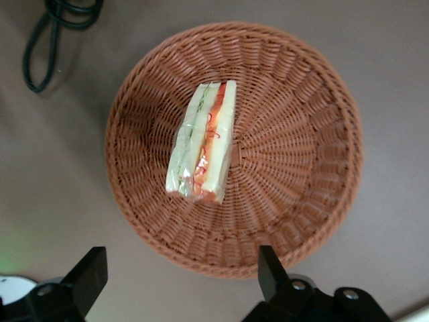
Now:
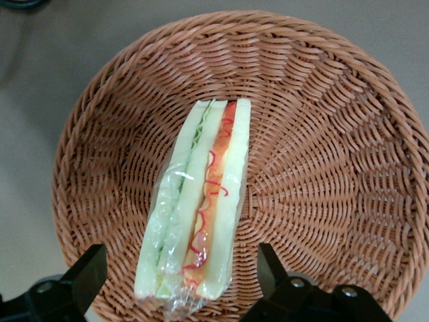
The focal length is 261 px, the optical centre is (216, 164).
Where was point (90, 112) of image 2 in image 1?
[129, 93]
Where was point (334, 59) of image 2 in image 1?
[288, 50]
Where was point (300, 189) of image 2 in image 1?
[274, 142]
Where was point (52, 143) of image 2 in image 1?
[99, 121]
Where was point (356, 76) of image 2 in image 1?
[303, 61]
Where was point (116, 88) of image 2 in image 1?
[146, 77]
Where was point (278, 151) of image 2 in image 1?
[258, 117]
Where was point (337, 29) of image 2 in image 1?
[297, 29]
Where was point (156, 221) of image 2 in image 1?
[176, 150]
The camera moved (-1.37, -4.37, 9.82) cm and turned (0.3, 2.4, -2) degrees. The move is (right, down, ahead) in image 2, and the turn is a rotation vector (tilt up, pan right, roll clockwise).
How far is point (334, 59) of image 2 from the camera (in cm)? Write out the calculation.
Match in image 1: (288, 50)
Lens distortion: small
Without the rotation = (288, 50) rotated by (-0.3, -2.4, 2) degrees = (280, 55)
Shift in x = 280 − 334 = -54 px
Pixels from centre = 280 − 216 = 64 px
Depth = (focal length × move right − pixels from centre × move ahead) / shift = (261 × (-1.37) − 64 × 9.82) / (-54) = (-357.57 − 628.48) / (-54) = -986.05 / (-54) = 18.3 cm
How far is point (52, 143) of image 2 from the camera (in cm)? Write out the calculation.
Match in image 1: (99, 121)
Lens distortion: small
Without the rotation = (99, 121) rotated by (-0.3, -2.4, 2) degrees = (87, 117)
Shift in x = 87 − 52 = 35 px
Pixels from centre = 87 − 216 = -129 px
Depth = (focal length × move right − pixels from centre × move ahead) / shift = (261 × (-1.37) − (-129) × 9.82) / 35 = (-357.57 − (-1266.78)) / 35 = 909.21 / 35 = 26.0 cm
